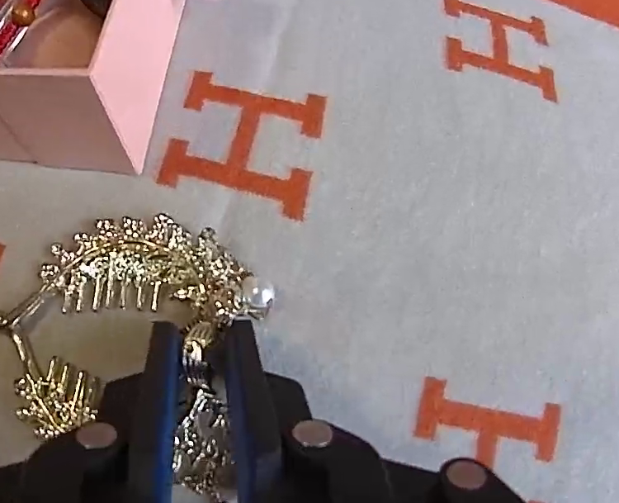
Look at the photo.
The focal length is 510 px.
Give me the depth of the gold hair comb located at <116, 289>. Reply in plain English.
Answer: It's about 5 inches away.
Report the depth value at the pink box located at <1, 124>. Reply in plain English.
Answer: The camera is 5 inches from the pink box located at <1, 124>.
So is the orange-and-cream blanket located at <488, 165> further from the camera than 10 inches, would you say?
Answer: nope
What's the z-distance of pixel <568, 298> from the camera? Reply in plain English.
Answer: About 6 inches.
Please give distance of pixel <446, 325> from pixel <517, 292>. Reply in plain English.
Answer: approx 1 inch
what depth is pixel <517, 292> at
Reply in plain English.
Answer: 6 inches from the camera.
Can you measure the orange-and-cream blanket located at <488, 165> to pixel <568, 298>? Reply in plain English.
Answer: I get 2 inches.
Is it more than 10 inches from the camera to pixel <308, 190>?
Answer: nope
